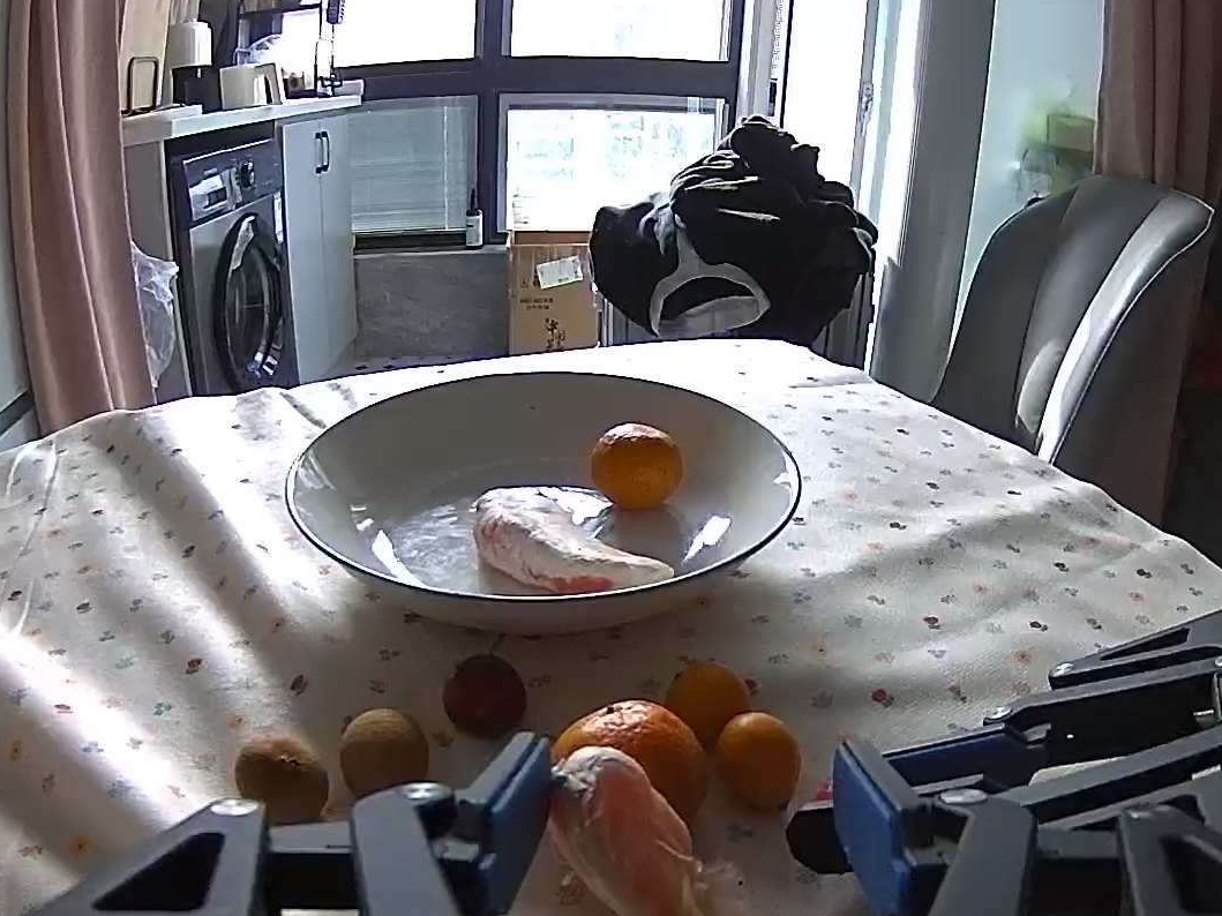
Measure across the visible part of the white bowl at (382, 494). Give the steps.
True size ≈ 19.8 cm
Edges: (286, 501), (799, 501)
Apparent size = 799 - 286 = 513 px
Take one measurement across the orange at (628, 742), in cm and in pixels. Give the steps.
True size ≈ 3.7 cm
Edges: (577, 720), (708, 778)
Apparent size = sqrt((708 - 577)^2 + (778 - 720)^2) = 143 px
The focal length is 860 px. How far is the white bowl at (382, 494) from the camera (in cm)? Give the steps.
Distance = focal length * true size / apparent size = 860 * 19.8 / 513 = 33.2 cm
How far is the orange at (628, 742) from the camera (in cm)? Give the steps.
Distance = focal length * true size / apparent size = 860 * 3.7 / 143 = 22.3 cm
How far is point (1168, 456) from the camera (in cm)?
129.1
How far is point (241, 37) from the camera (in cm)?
212.6
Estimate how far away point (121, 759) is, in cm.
21.4
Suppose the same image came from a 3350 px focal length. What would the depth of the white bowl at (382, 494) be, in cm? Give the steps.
Distance = focal length * true size / apparent size = 3350 * 19.8 / 513 = 129.3 cm
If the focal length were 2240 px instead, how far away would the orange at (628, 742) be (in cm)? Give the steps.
Distance = focal length * true size / apparent size = 2240 * 3.7 / 143 = 58.0 cm
